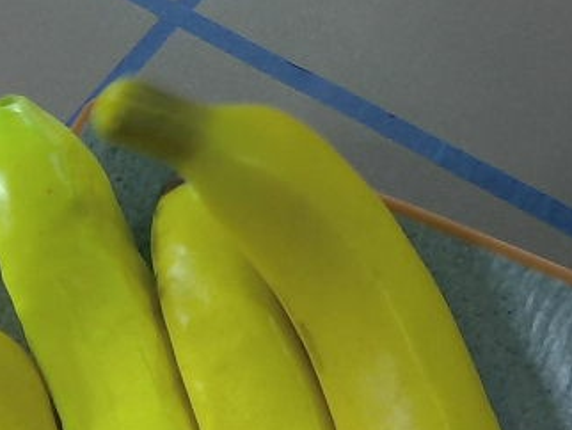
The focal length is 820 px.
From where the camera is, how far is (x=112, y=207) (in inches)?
9.34

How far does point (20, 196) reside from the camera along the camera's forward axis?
228 millimetres

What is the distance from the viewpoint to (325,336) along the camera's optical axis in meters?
0.198

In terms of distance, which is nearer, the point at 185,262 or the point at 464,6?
the point at 185,262

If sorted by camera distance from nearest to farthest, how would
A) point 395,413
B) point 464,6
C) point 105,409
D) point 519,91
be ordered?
point 395,413, point 105,409, point 519,91, point 464,6

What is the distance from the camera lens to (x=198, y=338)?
214 millimetres

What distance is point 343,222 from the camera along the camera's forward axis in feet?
0.656

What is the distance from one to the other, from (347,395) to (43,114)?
0.119m

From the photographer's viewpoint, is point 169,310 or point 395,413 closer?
point 395,413

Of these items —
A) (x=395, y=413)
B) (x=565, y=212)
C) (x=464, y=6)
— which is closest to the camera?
(x=395, y=413)

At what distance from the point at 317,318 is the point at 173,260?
0.046 m

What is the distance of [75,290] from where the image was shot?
0.737 ft

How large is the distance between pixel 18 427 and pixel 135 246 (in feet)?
0.182

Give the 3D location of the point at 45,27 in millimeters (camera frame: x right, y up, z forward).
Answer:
(-109, 85, 381)

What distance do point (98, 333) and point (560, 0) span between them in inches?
9.23

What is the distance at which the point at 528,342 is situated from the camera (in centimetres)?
22.7

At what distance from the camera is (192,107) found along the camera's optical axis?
19.6 cm

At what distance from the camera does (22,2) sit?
0.389 metres

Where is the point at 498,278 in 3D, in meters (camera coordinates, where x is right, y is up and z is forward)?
(0.061, -0.018, 0.236)

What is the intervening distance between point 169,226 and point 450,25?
0.568 feet

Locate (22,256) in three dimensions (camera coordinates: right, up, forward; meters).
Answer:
(-0.069, -0.011, 0.227)

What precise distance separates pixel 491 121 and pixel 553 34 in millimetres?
49
